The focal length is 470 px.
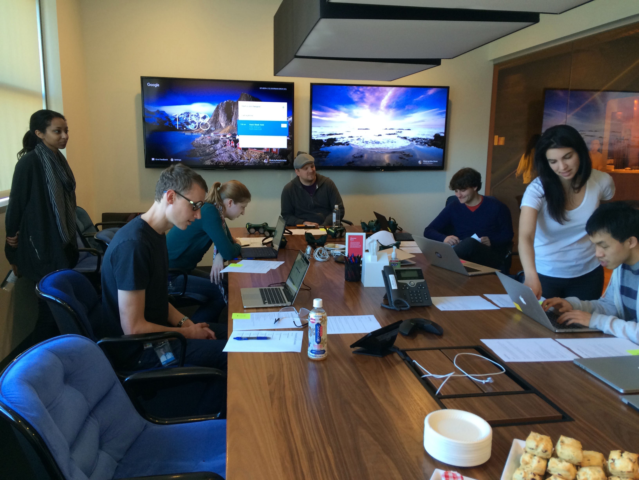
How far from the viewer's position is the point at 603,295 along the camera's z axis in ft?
7.00

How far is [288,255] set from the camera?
327 cm

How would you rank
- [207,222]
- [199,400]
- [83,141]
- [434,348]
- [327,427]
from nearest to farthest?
[327,427]
[434,348]
[199,400]
[207,222]
[83,141]

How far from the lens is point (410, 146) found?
5.73m

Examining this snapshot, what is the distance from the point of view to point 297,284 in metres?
2.14

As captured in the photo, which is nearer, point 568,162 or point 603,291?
point 568,162

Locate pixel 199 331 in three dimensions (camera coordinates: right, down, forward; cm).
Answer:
(-56, 43, 223)

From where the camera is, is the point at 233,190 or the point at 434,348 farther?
the point at 233,190

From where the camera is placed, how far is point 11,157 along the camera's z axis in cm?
370

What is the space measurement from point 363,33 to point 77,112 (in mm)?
3740

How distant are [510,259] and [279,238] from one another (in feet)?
6.14

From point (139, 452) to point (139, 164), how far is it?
14.0 ft

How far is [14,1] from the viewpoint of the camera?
3701mm

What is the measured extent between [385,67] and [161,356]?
214 centimetres

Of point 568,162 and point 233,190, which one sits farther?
point 233,190

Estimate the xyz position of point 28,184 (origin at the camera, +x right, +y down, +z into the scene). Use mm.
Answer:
(-1934, -371, 3150)

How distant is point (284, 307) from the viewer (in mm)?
2107

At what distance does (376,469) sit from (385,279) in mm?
1146

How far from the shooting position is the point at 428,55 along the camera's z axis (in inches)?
102

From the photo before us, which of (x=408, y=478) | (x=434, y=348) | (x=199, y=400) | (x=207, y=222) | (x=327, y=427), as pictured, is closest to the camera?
(x=408, y=478)

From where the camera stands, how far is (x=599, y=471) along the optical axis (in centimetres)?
81

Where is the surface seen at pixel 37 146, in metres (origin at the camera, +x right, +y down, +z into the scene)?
(-1.93, -0.64, 3.26)

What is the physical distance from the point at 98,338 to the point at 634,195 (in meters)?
4.26
